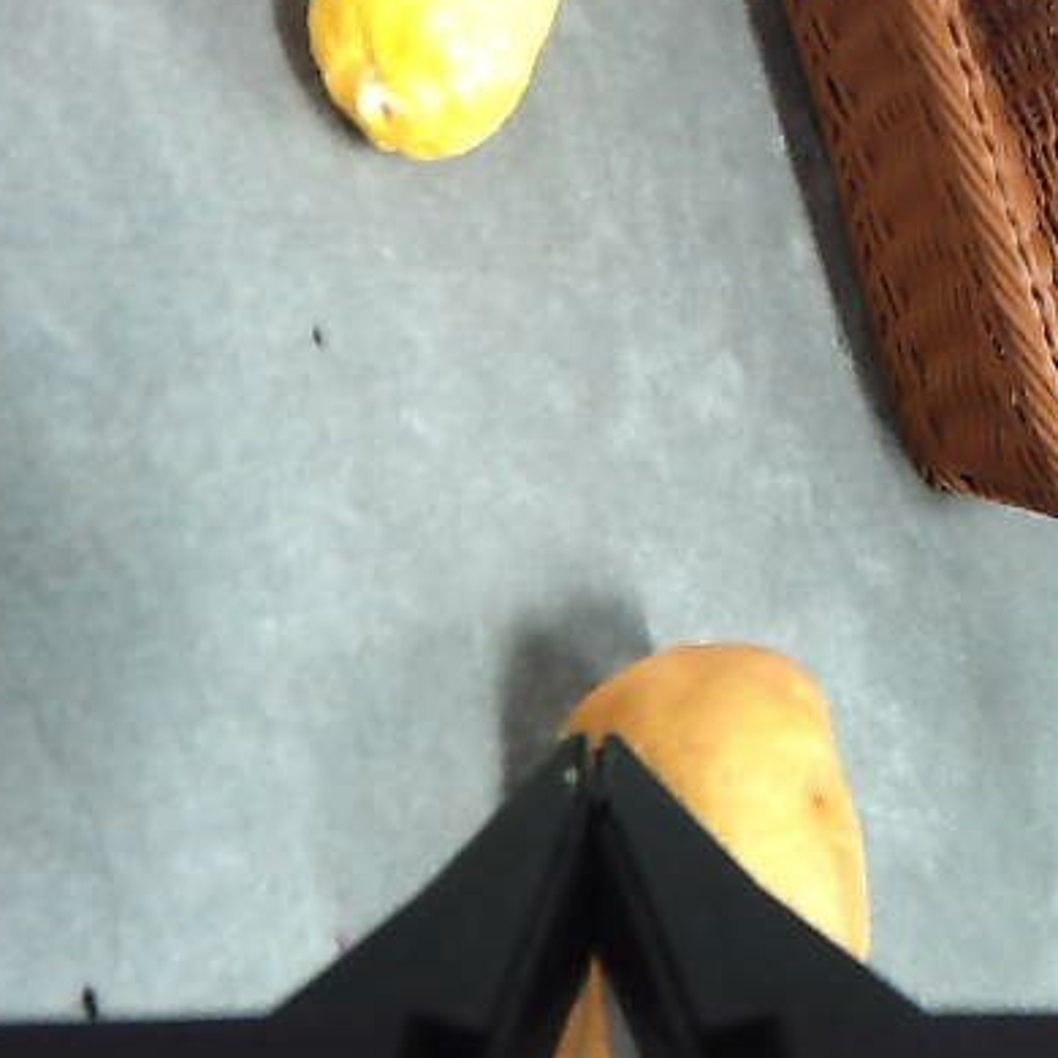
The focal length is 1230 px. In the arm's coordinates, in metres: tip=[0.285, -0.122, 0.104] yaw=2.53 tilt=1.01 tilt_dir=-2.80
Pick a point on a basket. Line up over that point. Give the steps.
Basket: at (939, 134)
Spot straight below the gripper: (198, 868)
Gap right in the picture ≈ 0.181 m
Gap up in the picture ≈ 0.219 m
Picture right, in the arm's axes = (cos(yaw), sin(yaw)) = (cos(2.53), sin(2.53)) = (-0.819, 0.574)
Picture up, in the arm's axes = (-sin(yaw), cos(yaw)) = (-0.574, -0.819)
Move = gap right · picture right + gap up · picture up = 0.181 · (-0.819, 0.574) + 0.219 · (-0.574, -0.819) = (-0.274, -0.075) m
Target = tip + move = (0.285, -0.122) + (-0.274, -0.075) = (0.011, -0.197) m
Distance to move = √((-0.274)² + (-0.075)²) = 0.284 m
Lined up to begin with (within 0.02 m)? 0.284 ≥ 0.02, so no
